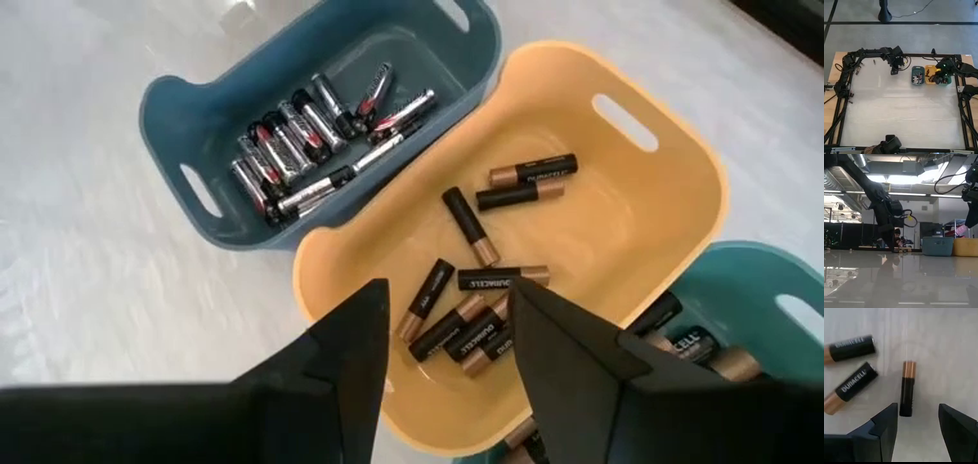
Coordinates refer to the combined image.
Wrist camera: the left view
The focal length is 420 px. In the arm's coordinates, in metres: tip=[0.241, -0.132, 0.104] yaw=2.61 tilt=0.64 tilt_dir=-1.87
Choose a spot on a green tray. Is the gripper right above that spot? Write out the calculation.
Green tray: pixel (760, 290)
Going straight down, the gripper lands at: (466, 319)
Offset right in the image ≈ 0.114 m
Offset up in the image ≈ 0.008 m
Image right, in the arm's axes = (cos(yaw), sin(yaw)) = (cos(2.61), sin(2.61)) = (-0.862, 0.507)
Image up, in the arm's axes = (-sin(yaw), cos(yaw)) = (-0.507, -0.862)
Move = offset right × image right + offset up × image up = 0.114 × (-0.862, 0.507) + 0.008 × (-0.507, -0.862) = (-0.102, 0.051) m
Goal = tip + move = (0.241, -0.132) + (-0.102, 0.051) = (0.139, -0.081) m
Distance to move = √((-0.102)² + 0.051²) = 0.114 m
Lined up (within 0.02 m)? 0.114 ≥ 0.02, so no
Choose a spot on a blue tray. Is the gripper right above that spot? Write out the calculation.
Blue tray: pixel (194, 110)
Going straight down, the gripper lands at: (466, 319)
Offset right in the image ≈ -0.134 m
Offset up in the image ≈ 0.103 m
Image right, in the arm's axes = (cos(yaw), sin(yaw)) = (cos(2.61), sin(2.61)) = (-0.862, 0.507)
Image up, in the arm's axes = (-sin(yaw), cos(yaw)) = (-0.507, -0.862)
Move = offset right × image right + offset up × image up = -0.134 × (-0.862, 0.507) + 0.103 × (-0.507, -0.862) = (0.063, -0.157) m
Goal = tip + move = (0.241, -0.132) + (0.063, -0.157) = (0.304, -0.289) m
Distance to move = √(0.063² + (-0.157)²) = 0.169 m
Lined up (within 0.02 m)? 0.169 ≥ 0.02, so no
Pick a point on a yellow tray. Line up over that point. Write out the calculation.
Yellow tray: pixel (650, 225)
Going straight down, the gripper lands at: (466, 319)
Offset right in the image ≈ 0.085 m
Offset up in the image ≈ 0.039 m
Image right, in the arm's axes = (cos(yaw), sin(yaw)) = (cos(2.61), sin(2.61)) = (-0.862, 0.507)
Image up, in the arm's axes = (-sin(yaw), cos(yaw)) = (-0.507, -0.862)
Move = offset right × image right + offset up × image up = 0.085 × (-0.862, 0.507) + 0.039 × (-0.507, -0.862) = (-0.093, 0.009) m
Goal = tip + move = (0.241, -0.132) + (-0.093, 0.009) = (0.148, -0.123) m
Distance to move = √((-0.093)² + 0.009²) = 0.093 m
Already lined up (within 0.02 m)? 0.093 ≥ 0.02, so no
